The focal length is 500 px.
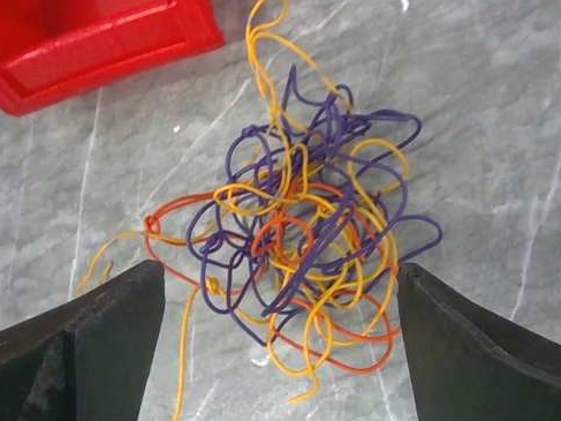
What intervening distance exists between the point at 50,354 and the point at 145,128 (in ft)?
0.657

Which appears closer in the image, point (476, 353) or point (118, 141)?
point (476, 353)

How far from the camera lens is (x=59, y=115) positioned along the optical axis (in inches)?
11.12

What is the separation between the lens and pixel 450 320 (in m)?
0.095

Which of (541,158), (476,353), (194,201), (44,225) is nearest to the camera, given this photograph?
(476,353)

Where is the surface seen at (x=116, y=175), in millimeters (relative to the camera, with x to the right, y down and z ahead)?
(-88, -19, 273)

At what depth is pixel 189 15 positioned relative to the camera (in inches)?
8.55

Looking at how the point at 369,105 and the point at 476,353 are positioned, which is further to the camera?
the point at 369,105

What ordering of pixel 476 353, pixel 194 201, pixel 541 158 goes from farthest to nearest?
pixel 194 201 > pixel 541 158 > pixel 476 353

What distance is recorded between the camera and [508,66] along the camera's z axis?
22.3 cm

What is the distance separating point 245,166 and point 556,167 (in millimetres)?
145

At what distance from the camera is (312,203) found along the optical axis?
239 mm

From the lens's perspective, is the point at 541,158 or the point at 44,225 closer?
the point at 541,158

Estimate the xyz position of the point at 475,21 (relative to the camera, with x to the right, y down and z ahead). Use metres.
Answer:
(0.090, -0.087, 0.226)

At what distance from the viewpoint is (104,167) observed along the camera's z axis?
0.903 feet

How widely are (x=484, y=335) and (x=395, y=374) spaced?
0.160 meters

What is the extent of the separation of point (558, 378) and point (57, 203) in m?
0.274

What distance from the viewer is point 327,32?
24.4 cm

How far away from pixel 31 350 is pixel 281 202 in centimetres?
16.0

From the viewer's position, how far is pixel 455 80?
22.9 centimetres

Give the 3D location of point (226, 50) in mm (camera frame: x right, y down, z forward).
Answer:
(-28, -82, 257)

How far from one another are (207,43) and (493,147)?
13.9cm

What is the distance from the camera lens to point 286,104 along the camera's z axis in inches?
9.80
